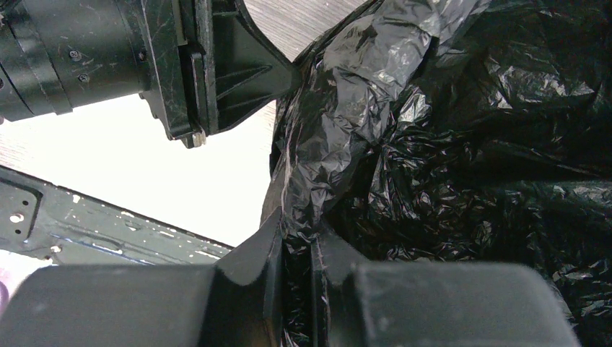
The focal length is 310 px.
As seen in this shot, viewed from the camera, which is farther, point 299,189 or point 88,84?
point 88,84

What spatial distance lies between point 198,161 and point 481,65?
0.954 ft

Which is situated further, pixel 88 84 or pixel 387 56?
pixel 88 84

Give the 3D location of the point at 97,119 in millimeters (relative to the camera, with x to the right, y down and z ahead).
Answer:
(-220, -62, 333)

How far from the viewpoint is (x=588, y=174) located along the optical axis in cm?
21.0

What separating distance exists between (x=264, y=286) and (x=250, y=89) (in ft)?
0.46

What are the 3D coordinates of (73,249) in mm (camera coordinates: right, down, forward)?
(-282, 89, 382)

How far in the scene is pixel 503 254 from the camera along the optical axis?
0.25 meters

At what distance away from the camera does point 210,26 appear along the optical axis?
0.13 metres

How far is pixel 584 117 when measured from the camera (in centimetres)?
20.1

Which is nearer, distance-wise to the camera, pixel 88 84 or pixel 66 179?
pixel 88 84

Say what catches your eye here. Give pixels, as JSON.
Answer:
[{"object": "bag", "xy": [462, 166]}]

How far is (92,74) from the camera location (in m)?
0.12

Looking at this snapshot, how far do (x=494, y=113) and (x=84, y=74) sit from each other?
23.6 centimetres

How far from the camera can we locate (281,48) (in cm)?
32.8

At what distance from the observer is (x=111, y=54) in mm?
121

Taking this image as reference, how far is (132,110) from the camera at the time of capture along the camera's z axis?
13.11 inches

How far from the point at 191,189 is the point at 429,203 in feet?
0.87
